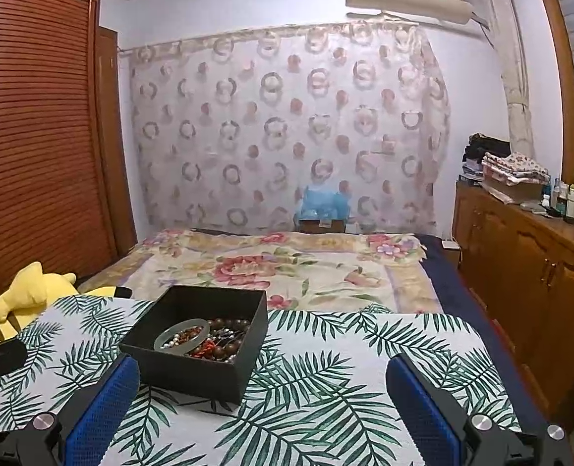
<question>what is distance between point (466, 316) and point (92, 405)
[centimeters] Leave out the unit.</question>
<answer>101.4</answer>
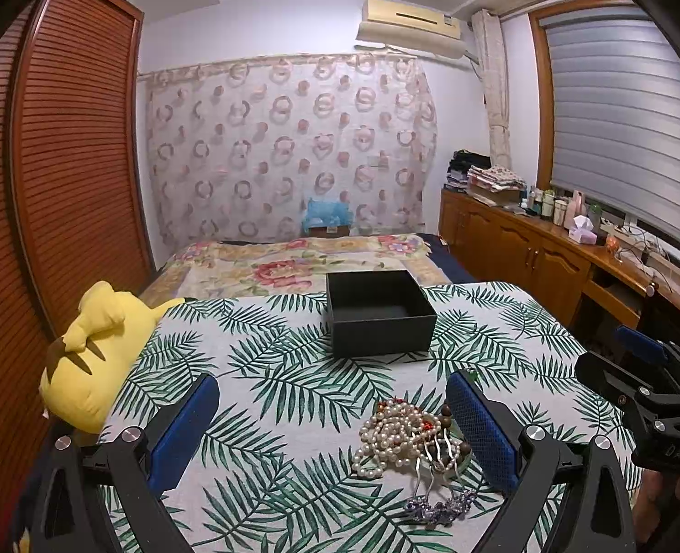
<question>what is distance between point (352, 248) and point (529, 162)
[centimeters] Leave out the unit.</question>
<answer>153.0</answer>
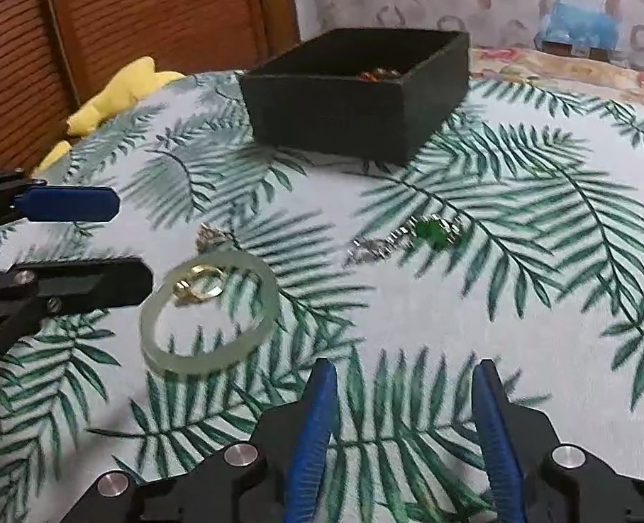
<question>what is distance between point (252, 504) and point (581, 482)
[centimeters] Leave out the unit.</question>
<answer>6.0</answer>
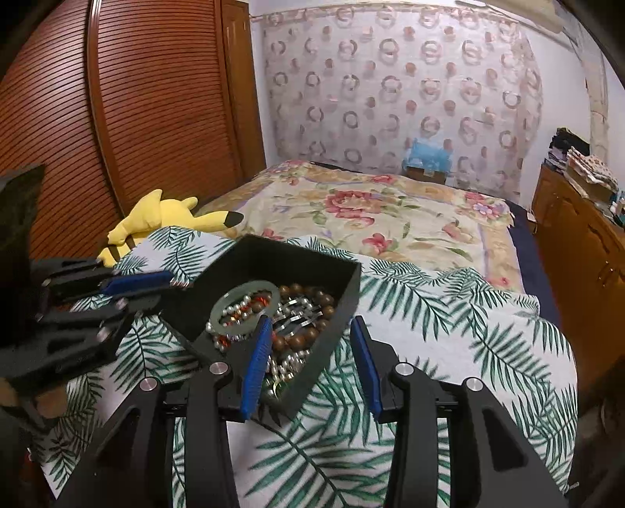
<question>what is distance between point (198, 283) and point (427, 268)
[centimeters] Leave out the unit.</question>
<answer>64.8</answer>
